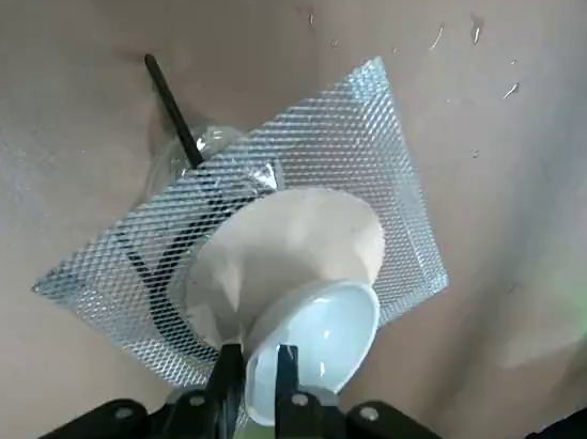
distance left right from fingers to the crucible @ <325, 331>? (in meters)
Something like 0.024 m right.
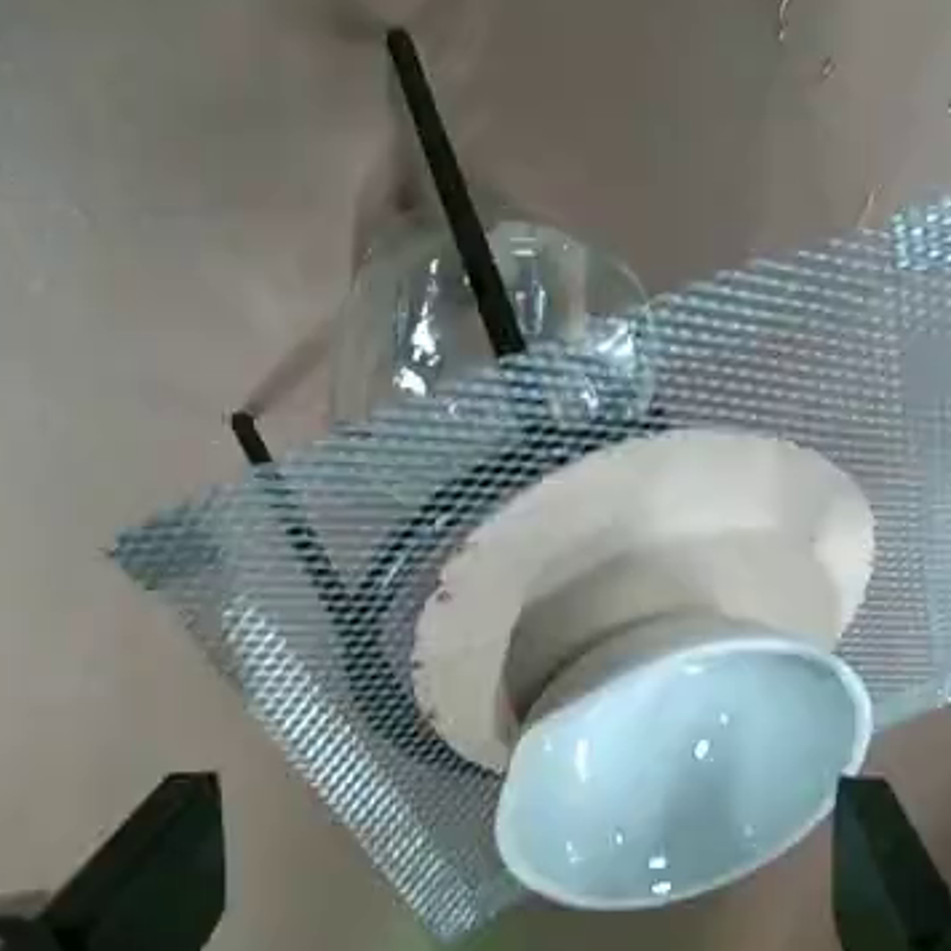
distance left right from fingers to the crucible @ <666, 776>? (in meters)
Something like 0.021 m right.
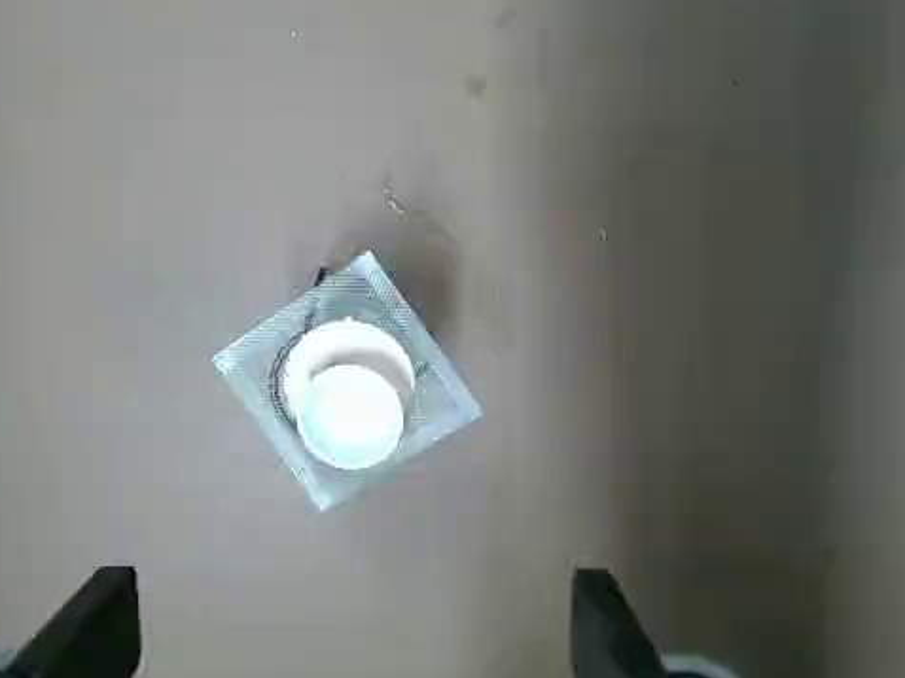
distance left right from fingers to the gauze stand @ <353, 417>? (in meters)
Something like 0.025 m left.
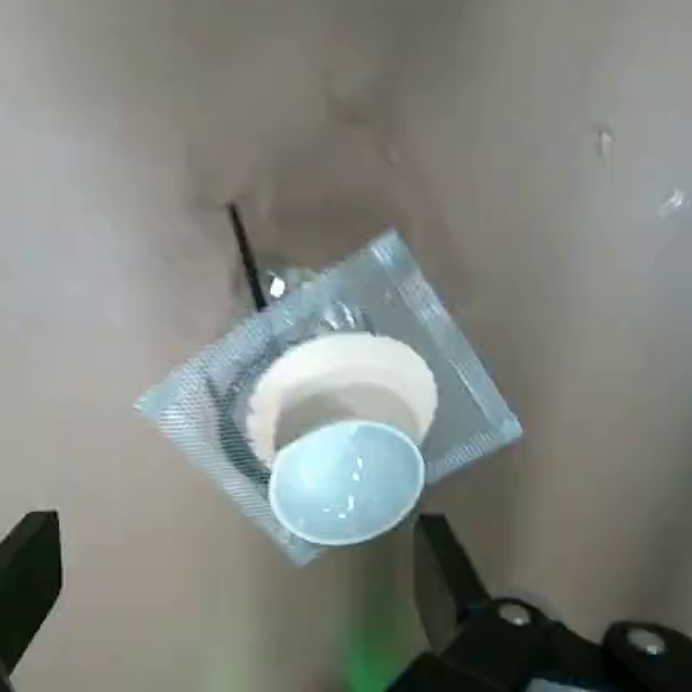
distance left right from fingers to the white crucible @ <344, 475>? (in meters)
Something like 0.036 m right.
